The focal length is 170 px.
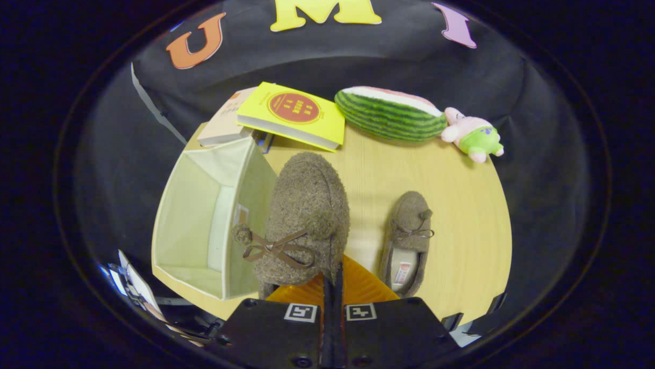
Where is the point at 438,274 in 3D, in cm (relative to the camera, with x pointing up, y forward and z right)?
(-20.3, 25.5, 22.3)

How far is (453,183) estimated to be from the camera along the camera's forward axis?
13.68 inches

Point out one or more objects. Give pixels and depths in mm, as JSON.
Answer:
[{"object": "watermelon-slice plush", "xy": [390, 113], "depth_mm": 337}, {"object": "pink-and-green plush toy", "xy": [474, 135], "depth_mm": 318}, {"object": "yellow book", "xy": [291, 115], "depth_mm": 382}, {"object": "cream fabric storage box", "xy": [197, 228], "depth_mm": 311}, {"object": "round pale wooden table", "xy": [466, 207], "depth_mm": 313}]

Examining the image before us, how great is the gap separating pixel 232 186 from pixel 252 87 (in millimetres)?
455

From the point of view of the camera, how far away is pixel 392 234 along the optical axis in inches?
9.99

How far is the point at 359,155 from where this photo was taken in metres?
0.420

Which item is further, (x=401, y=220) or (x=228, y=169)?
(x=228, y=169)

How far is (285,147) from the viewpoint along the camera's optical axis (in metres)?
0.458

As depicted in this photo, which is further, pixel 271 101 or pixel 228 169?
pixel 271 101

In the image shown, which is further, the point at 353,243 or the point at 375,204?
the point at 375,204

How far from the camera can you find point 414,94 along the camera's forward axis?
1.799ft

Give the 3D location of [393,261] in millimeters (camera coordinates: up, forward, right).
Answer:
(-149, 254, 111)

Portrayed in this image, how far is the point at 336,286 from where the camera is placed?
92 millimetres

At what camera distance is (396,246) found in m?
0.239

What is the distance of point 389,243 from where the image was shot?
0.835 ft

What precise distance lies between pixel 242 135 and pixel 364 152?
11.77 inches

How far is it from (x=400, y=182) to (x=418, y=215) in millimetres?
126

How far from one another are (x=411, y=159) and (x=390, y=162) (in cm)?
5.8
